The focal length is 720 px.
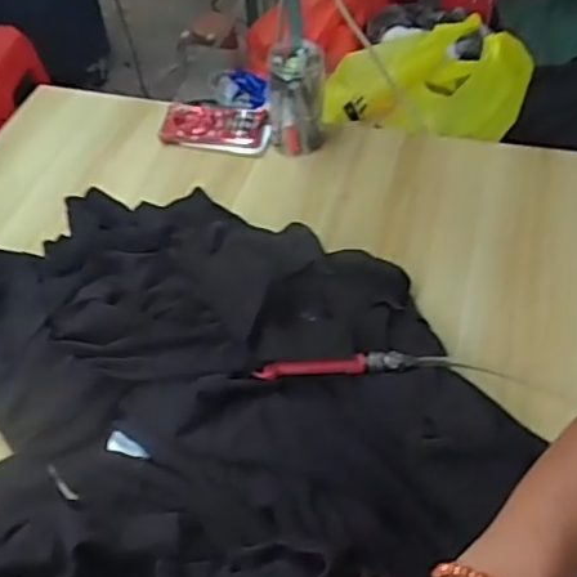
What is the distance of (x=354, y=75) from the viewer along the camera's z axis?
117.3 cm

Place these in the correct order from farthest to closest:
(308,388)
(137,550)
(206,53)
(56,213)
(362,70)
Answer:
(206,53)
(362,70)
(56,213)
(308,388)
(137,550)

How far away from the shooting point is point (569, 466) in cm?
44.0

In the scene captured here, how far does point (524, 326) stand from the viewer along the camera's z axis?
0.825 metres

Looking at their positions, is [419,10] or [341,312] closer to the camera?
[341,312]

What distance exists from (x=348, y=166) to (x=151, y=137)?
30.6cm

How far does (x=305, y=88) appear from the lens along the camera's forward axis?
951 mm

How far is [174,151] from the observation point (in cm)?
108.1

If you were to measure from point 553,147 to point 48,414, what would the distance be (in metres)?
0.758

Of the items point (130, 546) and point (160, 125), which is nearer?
point (130, 546)

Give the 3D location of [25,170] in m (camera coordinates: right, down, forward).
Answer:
(-0.385, -0.172, 1.056)

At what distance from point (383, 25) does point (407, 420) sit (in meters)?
0.834

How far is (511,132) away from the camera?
1041 millimetres

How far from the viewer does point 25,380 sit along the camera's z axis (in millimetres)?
780

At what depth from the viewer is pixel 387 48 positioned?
111.9 cm

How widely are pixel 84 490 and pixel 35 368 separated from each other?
0.466 feet

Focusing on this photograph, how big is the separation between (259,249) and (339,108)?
477 millimetres

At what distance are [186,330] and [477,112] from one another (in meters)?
0.535

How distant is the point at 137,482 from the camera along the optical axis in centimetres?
71.2

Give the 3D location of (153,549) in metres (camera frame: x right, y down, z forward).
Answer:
(-0.122, 0.236, 0.645)

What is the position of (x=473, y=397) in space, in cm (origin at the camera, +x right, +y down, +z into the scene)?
(18.2, 10.7, 70.5)

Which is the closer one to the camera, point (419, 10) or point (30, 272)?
point (30, 272)

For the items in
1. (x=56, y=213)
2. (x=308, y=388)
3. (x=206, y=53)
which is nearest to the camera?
(x=308, y=388)
